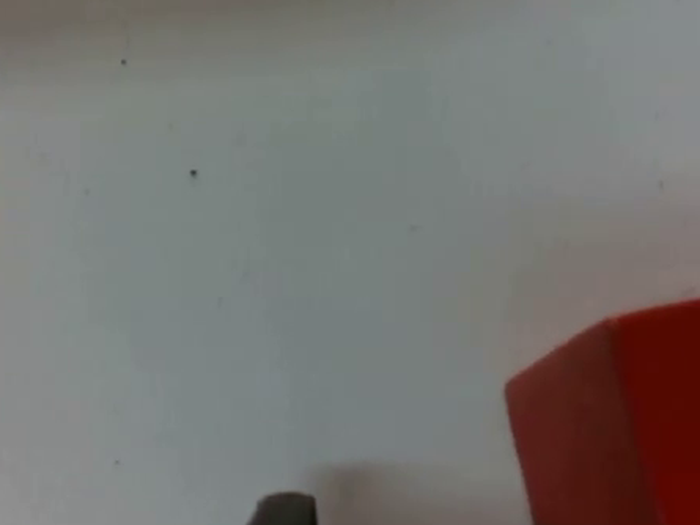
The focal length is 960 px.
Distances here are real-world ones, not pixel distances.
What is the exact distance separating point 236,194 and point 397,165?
25 millimetres

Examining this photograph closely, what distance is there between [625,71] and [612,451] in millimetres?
80

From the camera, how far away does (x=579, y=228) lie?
0.150 meters

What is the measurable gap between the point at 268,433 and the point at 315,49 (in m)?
0.062

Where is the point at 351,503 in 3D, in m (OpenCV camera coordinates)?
(0.000, 0.035, 0.137)

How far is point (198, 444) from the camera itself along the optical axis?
138 millimetres

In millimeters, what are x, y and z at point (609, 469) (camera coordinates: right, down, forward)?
(27, 22, 101)

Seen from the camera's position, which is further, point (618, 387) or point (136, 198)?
point (136, 198)

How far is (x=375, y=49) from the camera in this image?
15.6 cm

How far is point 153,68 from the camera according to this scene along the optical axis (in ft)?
0.501

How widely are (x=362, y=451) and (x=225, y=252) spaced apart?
0.037 meters

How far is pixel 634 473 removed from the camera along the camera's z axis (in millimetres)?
95

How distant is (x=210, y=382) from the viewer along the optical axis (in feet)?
0.461

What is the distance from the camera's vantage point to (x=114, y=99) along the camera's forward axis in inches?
5.94

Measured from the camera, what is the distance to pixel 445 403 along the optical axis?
0.466 ft

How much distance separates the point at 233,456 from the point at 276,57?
0.063 meters

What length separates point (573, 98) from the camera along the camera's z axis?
6.15 inches

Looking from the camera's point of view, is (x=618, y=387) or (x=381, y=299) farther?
(x=381, y=299)

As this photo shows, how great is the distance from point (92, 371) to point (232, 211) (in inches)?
1.25

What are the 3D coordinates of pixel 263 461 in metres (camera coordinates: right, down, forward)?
(-0.013, 0.029, 0.138)
